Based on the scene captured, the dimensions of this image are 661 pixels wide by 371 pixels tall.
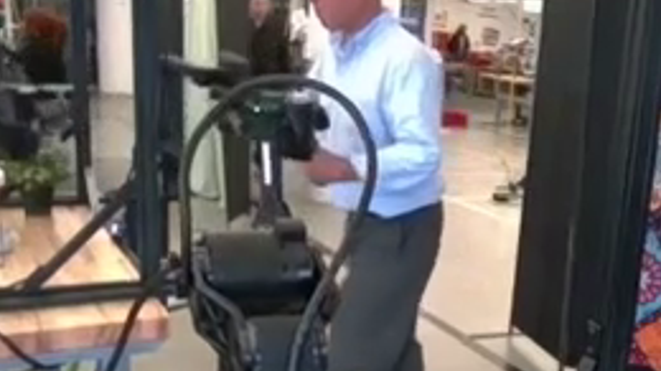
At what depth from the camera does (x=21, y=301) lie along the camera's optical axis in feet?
5.515

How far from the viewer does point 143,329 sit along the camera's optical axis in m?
1.647

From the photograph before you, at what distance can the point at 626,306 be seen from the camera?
2.499 feet

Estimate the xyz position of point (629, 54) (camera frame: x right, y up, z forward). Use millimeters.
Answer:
(269, 120, 725)

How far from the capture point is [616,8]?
10.561ft

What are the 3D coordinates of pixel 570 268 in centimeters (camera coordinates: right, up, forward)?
(100.3, -34.1, 333.3)

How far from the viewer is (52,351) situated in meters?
1.578

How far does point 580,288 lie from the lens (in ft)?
10.914

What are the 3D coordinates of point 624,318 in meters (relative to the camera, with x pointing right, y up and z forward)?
(0.285, -0.128, 0.761)

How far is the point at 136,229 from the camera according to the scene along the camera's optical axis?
6.208ft

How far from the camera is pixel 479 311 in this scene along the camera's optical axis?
4.347 metres

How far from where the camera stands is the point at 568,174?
132.60 inches
